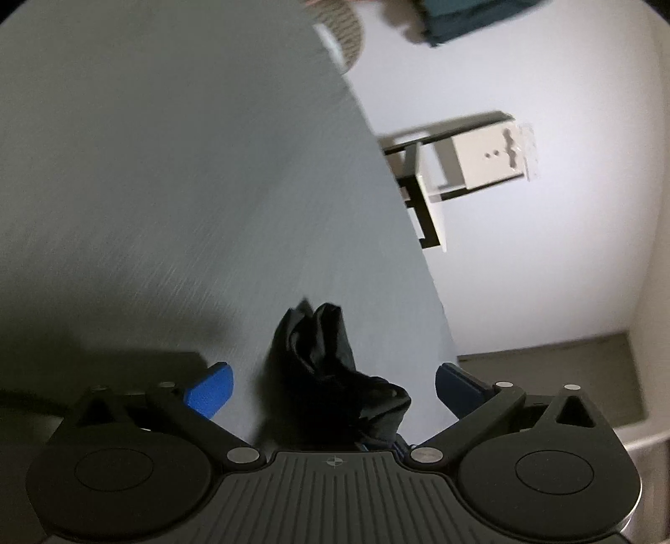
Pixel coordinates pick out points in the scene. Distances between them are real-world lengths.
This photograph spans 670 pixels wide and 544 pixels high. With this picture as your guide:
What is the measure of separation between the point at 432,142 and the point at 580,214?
1.028 m

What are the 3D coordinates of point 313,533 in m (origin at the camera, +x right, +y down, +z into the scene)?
(-0.003, 0.041, 0.041)

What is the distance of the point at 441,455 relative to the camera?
6.1 centimetres

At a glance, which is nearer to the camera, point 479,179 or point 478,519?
point 478,519

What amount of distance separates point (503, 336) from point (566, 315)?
22.74 inches

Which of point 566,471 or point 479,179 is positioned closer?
point 566,471

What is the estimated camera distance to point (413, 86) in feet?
3.959

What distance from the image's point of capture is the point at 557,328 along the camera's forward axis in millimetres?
2141

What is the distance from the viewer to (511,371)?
2.384 meters

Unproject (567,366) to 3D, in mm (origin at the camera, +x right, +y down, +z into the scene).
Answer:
(2139, 710, 2233)

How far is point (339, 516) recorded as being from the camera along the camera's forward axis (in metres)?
0.045

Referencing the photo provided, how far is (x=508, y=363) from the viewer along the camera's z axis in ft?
7.959

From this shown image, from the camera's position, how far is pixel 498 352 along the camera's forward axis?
8.289 ft

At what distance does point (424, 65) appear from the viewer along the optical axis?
1110 millimetres

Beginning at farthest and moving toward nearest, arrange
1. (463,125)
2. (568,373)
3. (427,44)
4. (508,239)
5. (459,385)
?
(568,373) → (508,239) → (463,125) → (427,44) → (459,385)

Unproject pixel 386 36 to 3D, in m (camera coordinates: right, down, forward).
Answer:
(0.234, -1.116, 1.044)

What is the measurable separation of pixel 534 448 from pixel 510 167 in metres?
1.657

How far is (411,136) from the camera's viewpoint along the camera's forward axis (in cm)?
140.6

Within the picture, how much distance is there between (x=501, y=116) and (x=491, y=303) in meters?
1.349

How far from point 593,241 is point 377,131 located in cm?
153.4

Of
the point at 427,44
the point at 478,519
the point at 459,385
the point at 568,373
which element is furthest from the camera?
the point at 568,373

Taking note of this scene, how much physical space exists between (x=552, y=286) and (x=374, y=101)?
169.8 cm

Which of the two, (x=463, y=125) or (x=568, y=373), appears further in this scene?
(x=568, y=373)
